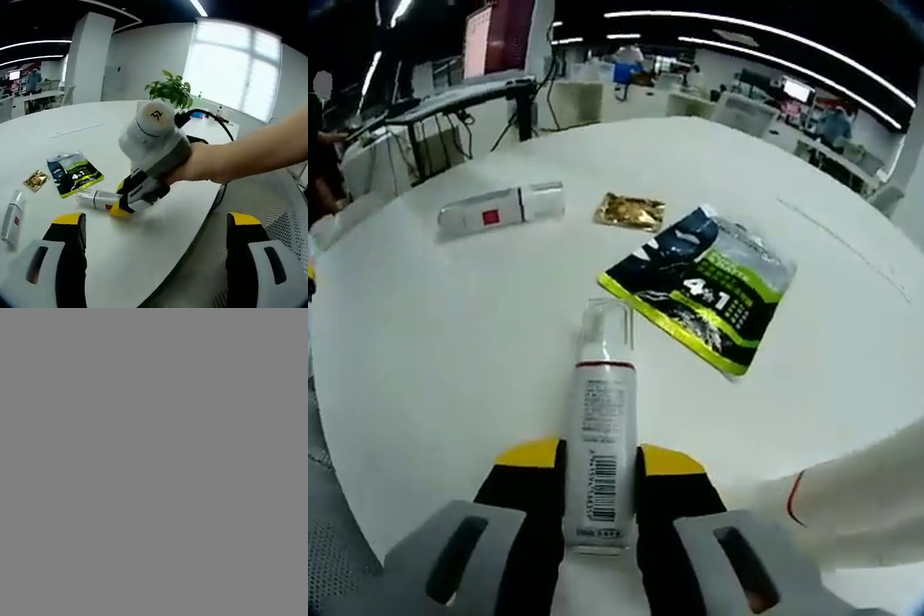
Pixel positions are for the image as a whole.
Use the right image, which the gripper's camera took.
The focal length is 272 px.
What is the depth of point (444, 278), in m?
0.194
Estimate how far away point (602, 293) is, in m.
0.186
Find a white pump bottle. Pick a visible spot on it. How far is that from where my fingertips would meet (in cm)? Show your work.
Where the fingertips would meet: at (627, 431), depth: about 12.8 cm
White pump bottle: at (599, 424), depth: about 10.2 cm
Ahead = object depth - fingertip depth = 10.2 - 12.8 = -2.6 cm
Right of the fingertips: about -1.3 cm
Down from the fingertips: about -1.5 cm
Total distance = sqrt(ahead^2 + right^2 + down^2) = sqrt((-2.6)^2 + (-1.3)^2 + (-1.5)^2) = 3.3 cm
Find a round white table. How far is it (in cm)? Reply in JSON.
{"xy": [435, 360], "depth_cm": 14.9}
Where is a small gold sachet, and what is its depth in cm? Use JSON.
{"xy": [630, 209], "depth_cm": 25.4}
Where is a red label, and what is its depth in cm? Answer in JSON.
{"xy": [492, 215], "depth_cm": 22.2}
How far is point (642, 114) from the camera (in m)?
1.998
